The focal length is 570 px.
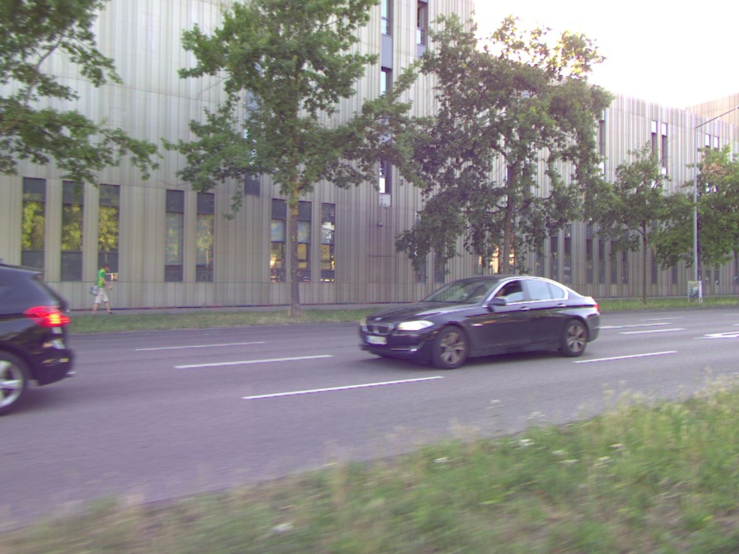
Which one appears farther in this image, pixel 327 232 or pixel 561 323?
pixel 327 232

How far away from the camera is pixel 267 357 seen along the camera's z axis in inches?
377

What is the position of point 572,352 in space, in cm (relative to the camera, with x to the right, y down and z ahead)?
(364, 131, 1052)

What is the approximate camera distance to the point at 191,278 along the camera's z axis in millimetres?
23309

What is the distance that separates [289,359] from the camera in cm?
945

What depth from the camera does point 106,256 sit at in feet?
70.2

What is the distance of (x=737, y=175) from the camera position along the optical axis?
3328 centimetres

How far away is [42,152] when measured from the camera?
658 inches

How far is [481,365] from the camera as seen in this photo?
29.0 ft

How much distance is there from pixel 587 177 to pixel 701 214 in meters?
16.6

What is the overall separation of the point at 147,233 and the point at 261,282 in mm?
5388

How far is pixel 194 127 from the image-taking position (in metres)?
19.0

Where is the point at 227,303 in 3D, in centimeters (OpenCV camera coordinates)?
(-597, 106, 2344)

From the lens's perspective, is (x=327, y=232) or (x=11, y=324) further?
(x=327, y=232)

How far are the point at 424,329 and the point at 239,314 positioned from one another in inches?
389

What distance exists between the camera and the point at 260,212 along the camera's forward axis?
24982 mm

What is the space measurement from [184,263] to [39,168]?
249 inches

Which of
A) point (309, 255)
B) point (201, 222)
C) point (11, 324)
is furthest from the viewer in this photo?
point (309, 255)

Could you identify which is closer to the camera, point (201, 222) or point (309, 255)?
point (201, 222)

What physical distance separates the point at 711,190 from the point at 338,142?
26132 mm

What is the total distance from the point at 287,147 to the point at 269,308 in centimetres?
580

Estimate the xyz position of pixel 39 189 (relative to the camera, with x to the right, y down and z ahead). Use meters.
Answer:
(-12.15, -3.11, 20.01)

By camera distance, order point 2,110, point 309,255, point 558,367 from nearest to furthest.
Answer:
point 558,367, point 2,110, point 309,255
